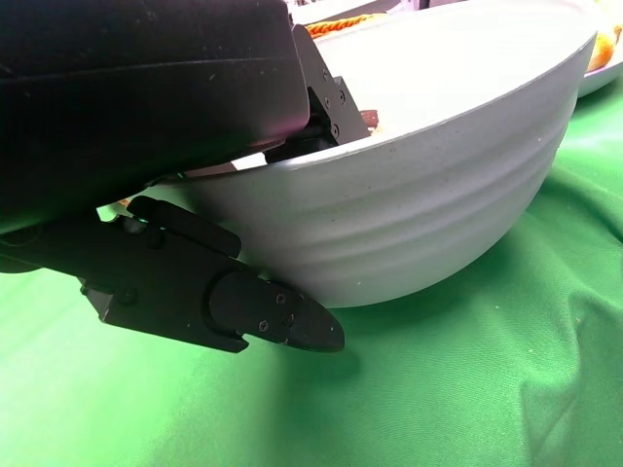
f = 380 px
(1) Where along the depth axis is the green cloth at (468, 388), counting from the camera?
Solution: 13.3 cm
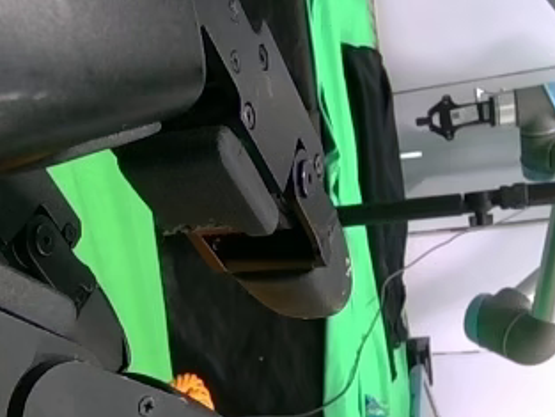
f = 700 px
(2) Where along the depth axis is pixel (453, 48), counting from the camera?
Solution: 178.6 cm
